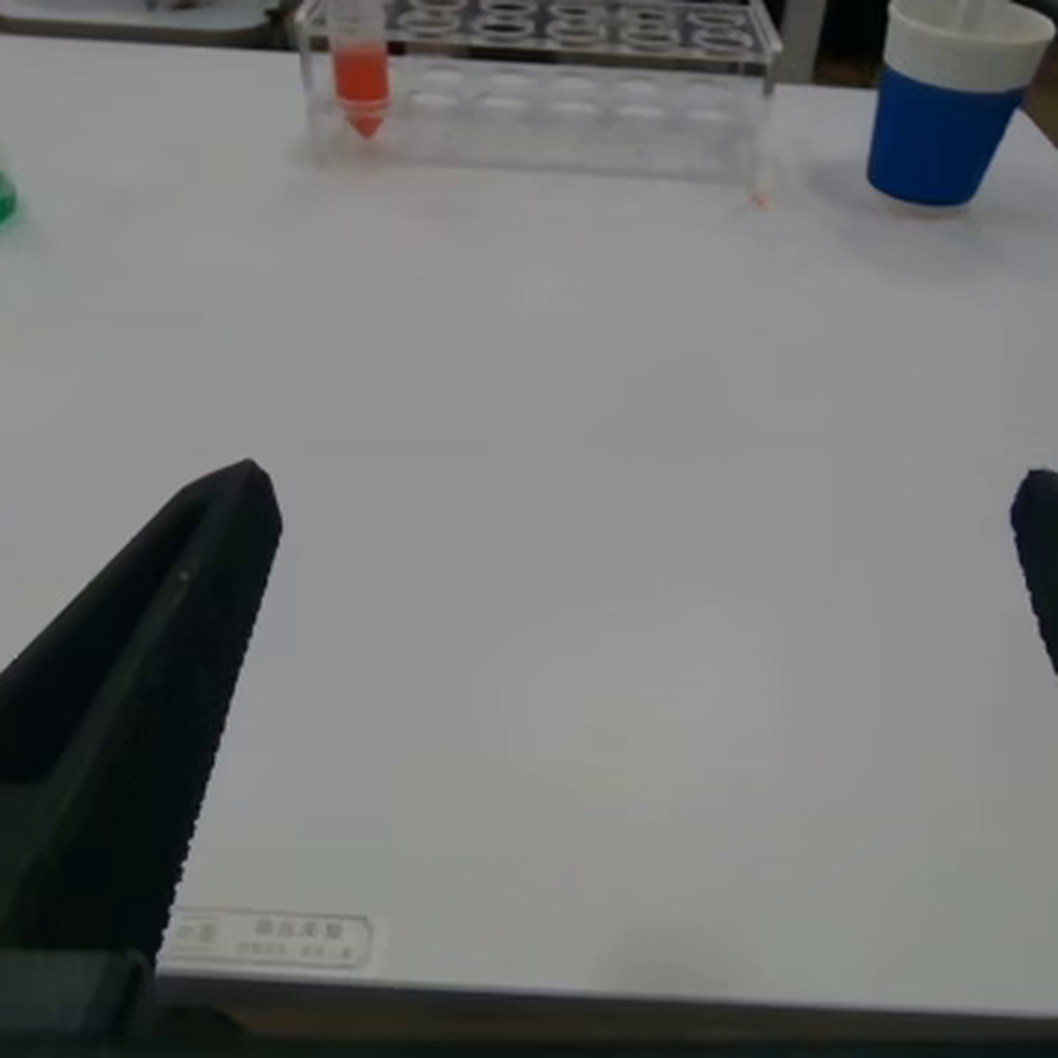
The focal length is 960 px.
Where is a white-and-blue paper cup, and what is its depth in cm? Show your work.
Position in the image: (956, 72)
Endpoints: (881, 92), (1014, 111)
Span in pixels = √((1014 - 881)² + (111 - 92)²) = 134 px
Physical span ≈ 6.4 cm
Distance from the camera = focal length × physical span / span in pixels = 960 × 6.4 / 134 = 45.9 cm
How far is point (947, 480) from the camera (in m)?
0.35
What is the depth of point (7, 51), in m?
0.60
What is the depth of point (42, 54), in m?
0.60
